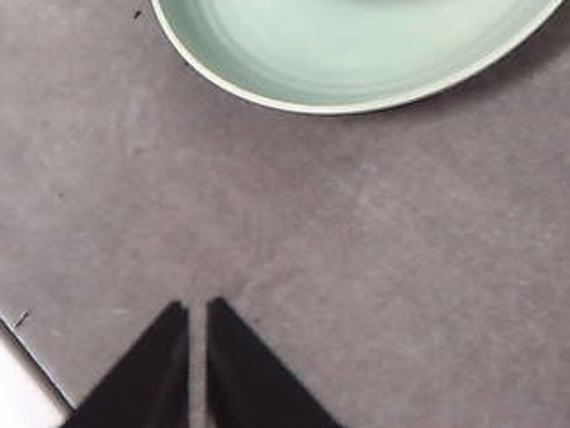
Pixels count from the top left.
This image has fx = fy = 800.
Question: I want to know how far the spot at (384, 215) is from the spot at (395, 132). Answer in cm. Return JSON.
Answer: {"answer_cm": 3.5}

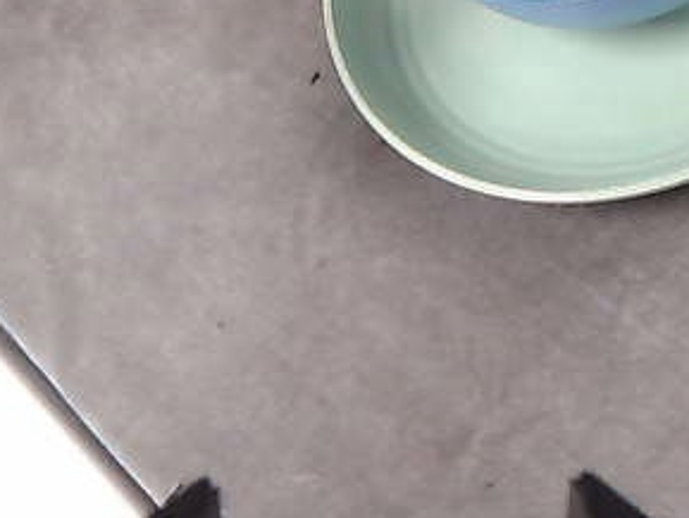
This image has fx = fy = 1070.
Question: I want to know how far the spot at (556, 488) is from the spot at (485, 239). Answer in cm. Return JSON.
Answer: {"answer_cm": 8.4}

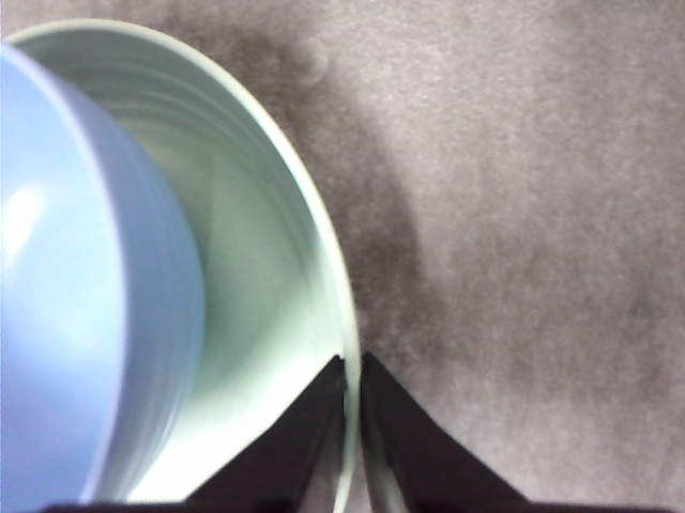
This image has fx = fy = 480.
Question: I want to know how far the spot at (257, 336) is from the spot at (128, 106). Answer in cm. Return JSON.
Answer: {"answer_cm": 8.2}

